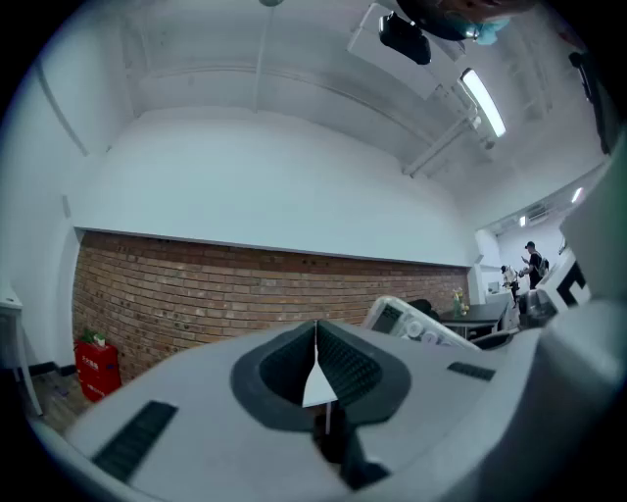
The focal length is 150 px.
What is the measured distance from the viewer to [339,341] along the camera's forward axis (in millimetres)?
82

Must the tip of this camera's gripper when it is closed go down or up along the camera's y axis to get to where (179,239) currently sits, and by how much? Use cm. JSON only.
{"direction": "up", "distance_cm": 12.5}

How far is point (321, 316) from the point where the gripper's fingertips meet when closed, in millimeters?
1021

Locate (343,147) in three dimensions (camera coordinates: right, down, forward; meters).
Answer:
(0.328, -1.162, 1.450)

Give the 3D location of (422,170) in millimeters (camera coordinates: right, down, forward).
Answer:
(1819, -1355, 1970)

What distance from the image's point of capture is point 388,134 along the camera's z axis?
1517 millimetres

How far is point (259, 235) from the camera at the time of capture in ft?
2.98

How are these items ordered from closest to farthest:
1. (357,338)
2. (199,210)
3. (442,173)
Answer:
1. (357,338)
2. (199,210)
3. (442,173)

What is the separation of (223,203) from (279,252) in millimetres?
520

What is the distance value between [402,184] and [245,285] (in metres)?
2.05

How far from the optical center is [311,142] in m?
1.30

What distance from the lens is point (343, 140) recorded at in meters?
1.49

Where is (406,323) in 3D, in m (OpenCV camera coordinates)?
(0.102, 0.080, 0.139)

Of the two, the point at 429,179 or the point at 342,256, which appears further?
the point at 429,179

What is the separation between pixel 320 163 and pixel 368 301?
1319mm

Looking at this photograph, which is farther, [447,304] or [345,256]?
[447,304]

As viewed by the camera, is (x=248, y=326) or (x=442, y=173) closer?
(x=248, y=326)

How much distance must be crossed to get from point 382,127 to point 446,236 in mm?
1744

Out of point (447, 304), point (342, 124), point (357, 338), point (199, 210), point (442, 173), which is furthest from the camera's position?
point (442, 173)

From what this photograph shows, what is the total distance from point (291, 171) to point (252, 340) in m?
1.27

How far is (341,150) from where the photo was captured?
142.0 cm

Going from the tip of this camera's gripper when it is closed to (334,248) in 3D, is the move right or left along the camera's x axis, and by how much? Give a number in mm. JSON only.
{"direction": "right", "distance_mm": 139}

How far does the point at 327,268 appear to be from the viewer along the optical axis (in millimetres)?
1155

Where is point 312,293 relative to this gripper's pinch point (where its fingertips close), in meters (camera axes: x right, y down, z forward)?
(-0.024, 0.262, 0.951)

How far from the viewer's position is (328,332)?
9.2 centimetres

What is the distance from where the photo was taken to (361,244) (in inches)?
45.43

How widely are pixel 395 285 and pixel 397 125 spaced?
194.9 cm
